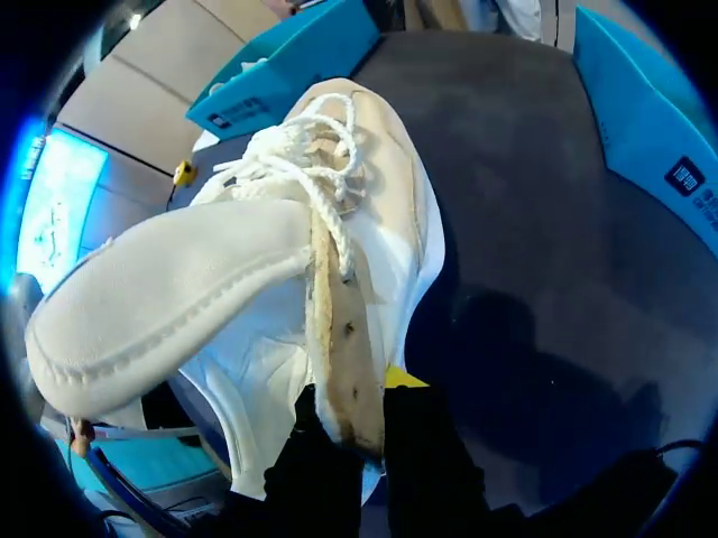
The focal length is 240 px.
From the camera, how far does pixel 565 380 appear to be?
0.15 meters

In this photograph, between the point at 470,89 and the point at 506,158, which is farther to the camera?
the point at 470,89

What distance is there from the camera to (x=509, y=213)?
19.3 centimetres

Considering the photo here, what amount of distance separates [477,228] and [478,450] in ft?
0.70

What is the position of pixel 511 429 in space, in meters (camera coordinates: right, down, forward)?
(0.127, 0.144, 0.158)

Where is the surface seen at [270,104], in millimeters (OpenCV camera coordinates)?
(-168, -276, 280)

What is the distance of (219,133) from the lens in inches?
15.94

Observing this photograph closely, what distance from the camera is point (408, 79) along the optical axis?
26.5 centimetres

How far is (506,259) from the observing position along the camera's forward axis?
18.9cm

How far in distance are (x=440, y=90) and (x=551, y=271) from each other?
0.891 ft

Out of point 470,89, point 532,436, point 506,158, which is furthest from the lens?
point 470,89

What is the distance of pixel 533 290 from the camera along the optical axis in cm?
17.5

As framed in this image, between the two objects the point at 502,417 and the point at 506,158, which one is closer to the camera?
the point at 502,417

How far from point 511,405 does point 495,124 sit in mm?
298

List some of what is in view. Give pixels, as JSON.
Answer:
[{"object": "tongue", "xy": [169, 304]}, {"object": "laces", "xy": [304, 168]}]

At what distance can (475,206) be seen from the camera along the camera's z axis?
0.21 metres

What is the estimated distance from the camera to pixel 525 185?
190 millimetres

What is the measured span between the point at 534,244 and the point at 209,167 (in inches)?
26.32
